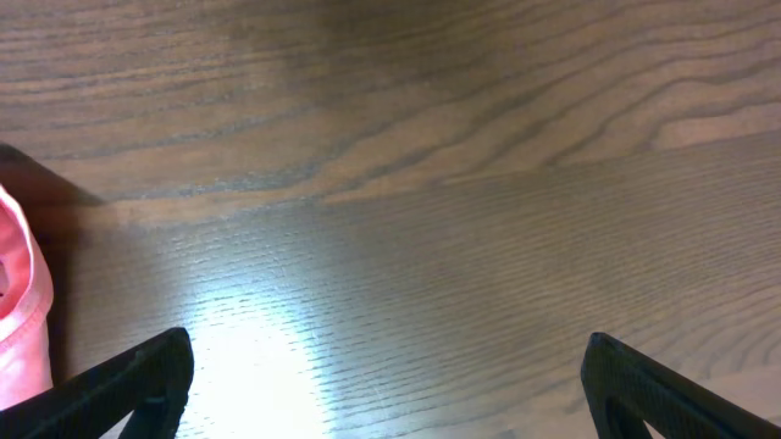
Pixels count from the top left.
depth reading for the pink T-shirt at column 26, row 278 = 203 mm
L/R of the pink T-shirt w.r.t. gripper = left
